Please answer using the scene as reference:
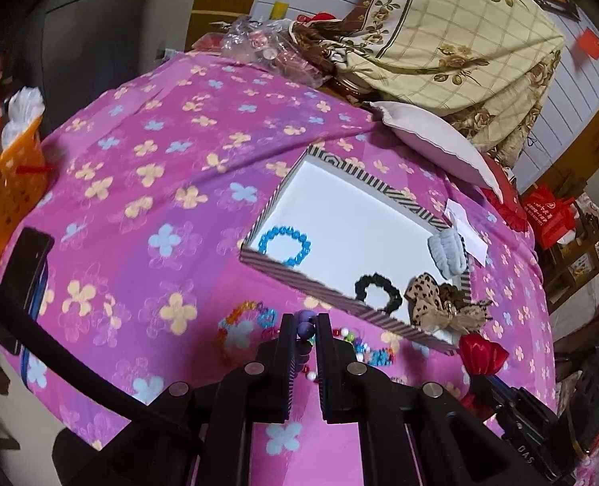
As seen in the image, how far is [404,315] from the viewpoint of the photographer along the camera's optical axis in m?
0.299

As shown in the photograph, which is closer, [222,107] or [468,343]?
[468,343]

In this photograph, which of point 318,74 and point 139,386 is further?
point 318,74

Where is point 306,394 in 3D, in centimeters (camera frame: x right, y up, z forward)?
(0.6, -15.2, 21.4)

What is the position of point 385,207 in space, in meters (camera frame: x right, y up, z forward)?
(0.149, 0.063, 0.408)

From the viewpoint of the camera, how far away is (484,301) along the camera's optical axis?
271 millimetres

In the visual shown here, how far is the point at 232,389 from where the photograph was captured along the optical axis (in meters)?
0.066

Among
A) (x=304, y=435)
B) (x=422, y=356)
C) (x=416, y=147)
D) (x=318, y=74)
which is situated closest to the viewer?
(x=304, y=435)

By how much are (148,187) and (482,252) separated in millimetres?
626

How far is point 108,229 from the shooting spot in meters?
0.232

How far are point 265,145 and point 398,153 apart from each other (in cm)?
36.6

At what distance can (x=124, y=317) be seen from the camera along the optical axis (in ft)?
0.640

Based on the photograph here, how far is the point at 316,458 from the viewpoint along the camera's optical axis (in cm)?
17.5

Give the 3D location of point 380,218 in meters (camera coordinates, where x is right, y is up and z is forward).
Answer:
(0.132, 0.041, 0.387)

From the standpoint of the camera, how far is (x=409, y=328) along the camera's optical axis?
10.01 inches

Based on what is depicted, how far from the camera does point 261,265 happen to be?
26.2 cm

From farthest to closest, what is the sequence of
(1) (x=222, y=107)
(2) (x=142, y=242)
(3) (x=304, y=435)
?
(1) (x=222, y=107), (2) (x=142, y=242), (3) (x=304, y=435)

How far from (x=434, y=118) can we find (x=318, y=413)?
26.97 inches

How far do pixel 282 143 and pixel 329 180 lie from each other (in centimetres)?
10.0

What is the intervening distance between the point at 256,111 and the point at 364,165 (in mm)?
253

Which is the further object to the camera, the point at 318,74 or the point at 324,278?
the point at 318,74

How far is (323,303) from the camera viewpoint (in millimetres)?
278

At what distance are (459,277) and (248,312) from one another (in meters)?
0.348
